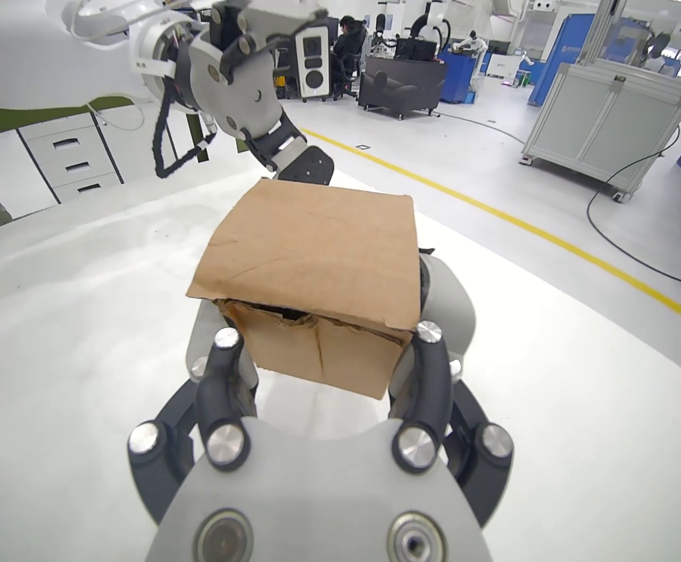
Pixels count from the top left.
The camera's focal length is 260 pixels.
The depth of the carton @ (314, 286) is 0.084 m.
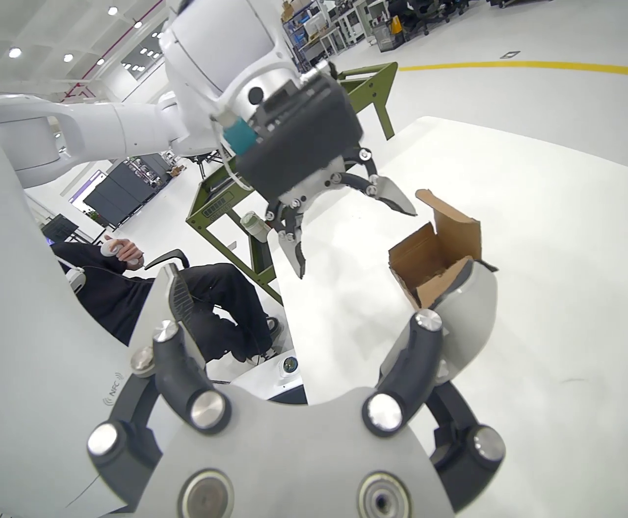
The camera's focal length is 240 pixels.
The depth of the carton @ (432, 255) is 0.335 m.
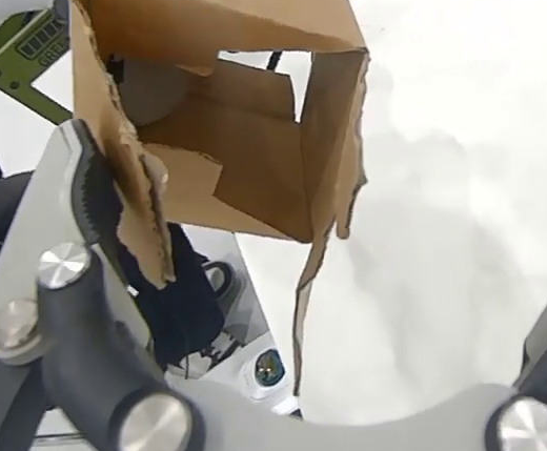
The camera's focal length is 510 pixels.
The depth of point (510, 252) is 0.355 m.
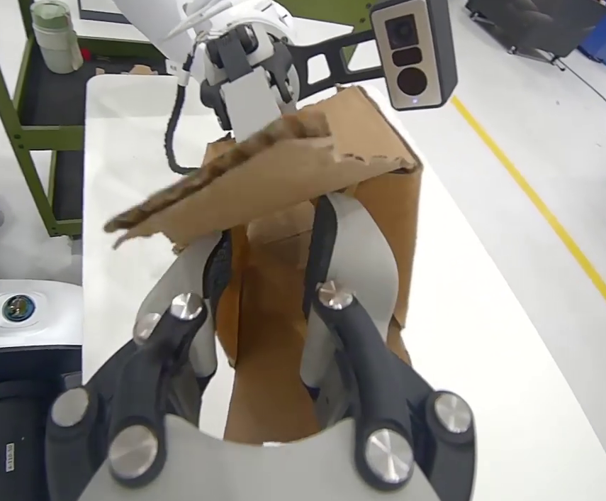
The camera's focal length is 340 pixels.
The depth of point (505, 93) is 2.643 m.
